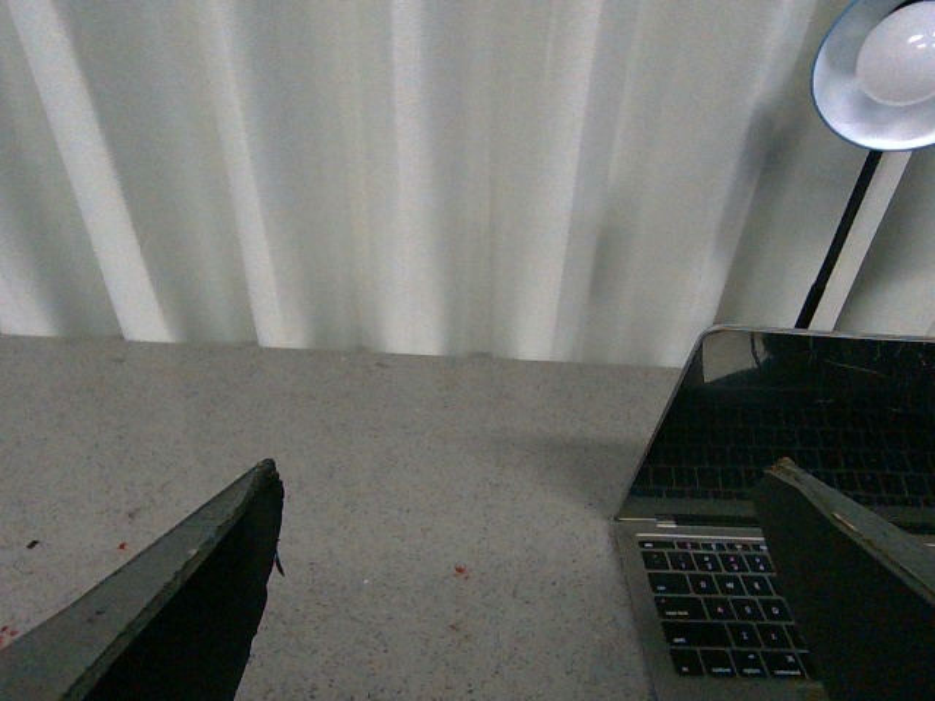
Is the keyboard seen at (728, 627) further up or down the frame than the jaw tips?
Down
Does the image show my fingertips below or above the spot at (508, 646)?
Above
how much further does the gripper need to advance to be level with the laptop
Roughly 17.0 centimeters
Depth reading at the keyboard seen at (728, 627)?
Roughly 37.1 centimeters
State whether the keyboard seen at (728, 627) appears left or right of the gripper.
Right
